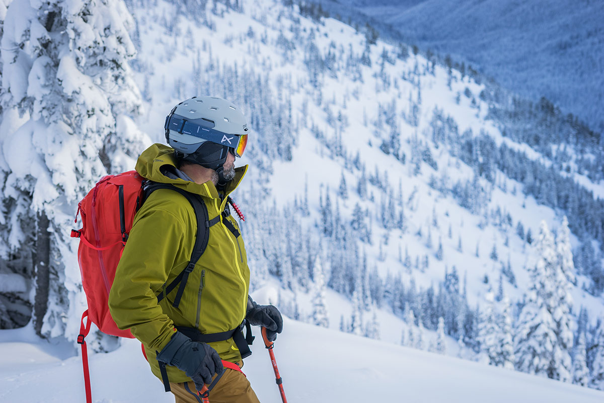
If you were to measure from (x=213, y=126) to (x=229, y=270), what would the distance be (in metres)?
0.94

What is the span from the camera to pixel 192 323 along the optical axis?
2234 mm

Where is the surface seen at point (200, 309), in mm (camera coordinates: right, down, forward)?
(-612, 649, 2234)

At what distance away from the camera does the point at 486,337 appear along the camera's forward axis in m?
25.5

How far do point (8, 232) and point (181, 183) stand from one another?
31.9ft

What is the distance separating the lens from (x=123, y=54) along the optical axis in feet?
25.1

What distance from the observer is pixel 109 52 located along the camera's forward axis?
7.57 meters

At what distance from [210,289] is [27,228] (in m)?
9.57

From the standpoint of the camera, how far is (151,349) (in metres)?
2.28

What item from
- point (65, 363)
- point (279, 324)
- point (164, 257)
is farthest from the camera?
point (65, 363)

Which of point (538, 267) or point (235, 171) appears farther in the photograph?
point (538, 267)

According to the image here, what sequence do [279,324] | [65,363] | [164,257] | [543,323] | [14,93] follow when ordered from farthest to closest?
[543,323] → [14,93] → [65,363] → [279,324] → [164,257]

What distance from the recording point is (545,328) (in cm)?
1872

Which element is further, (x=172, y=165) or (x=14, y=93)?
(x=14, y=93)

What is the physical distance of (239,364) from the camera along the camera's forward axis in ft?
8.64

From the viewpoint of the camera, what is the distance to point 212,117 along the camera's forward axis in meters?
2.48

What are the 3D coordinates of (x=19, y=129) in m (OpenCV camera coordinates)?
(-5.93, -1.52, 7.78)

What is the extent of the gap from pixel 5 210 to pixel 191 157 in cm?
914

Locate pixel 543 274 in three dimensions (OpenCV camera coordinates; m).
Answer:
(12.34, 3.72, 18.92)

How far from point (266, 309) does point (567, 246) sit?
69.0 feet

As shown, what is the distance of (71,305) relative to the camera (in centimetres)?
817

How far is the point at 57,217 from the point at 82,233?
21.9ft

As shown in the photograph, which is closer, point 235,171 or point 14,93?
point 235,171
